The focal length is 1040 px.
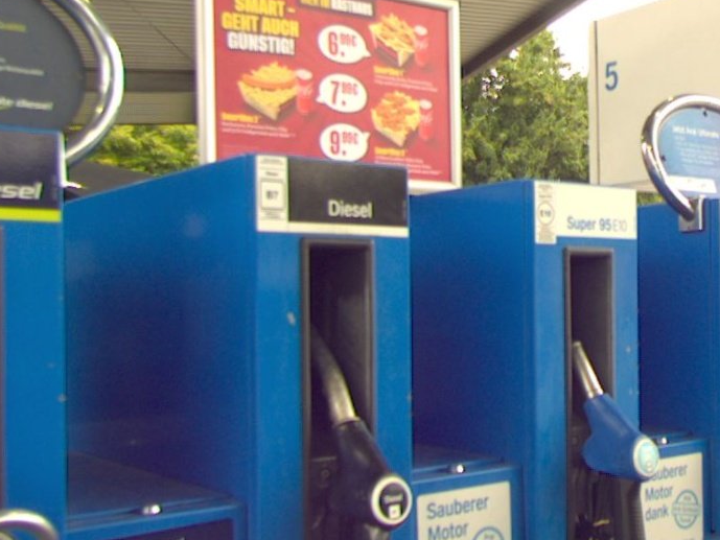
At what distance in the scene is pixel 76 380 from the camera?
2408 millimetres

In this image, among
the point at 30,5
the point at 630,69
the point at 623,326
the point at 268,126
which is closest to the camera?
the point at 30,5

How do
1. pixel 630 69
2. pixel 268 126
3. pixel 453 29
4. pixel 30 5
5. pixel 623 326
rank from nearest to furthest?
pixel 30 5 < pixel 268 126 < pixel 453 29 < pixel 623 326 < pixel 630 69

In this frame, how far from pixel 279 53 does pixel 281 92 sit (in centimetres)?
5

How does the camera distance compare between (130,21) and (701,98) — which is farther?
(701,98)

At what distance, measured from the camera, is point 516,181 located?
1555 mm

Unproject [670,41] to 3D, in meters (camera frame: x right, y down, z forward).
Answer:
(0.64, -0.46, 2.09)

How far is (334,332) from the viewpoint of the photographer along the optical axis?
1839 millimetres

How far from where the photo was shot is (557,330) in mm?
1889

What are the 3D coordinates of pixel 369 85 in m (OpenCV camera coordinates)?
(0.02, -0.25, 1.50)

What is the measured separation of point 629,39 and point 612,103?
13 centimetres

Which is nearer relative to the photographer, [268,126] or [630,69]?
[268,126]

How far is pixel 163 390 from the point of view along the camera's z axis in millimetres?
2501

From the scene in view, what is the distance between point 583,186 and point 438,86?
1.07ft

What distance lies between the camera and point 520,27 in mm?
1541

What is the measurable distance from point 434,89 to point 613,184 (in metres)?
0.31

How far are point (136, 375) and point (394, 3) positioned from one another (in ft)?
4.11

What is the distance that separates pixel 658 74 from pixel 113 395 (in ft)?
4.46

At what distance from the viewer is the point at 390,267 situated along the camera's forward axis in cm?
127

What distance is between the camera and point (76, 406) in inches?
95.0

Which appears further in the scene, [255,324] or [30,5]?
[255,324]

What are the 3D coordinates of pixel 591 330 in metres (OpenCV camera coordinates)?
(0.45, 0.11, 1.98)

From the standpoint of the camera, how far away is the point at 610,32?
2.22 metres
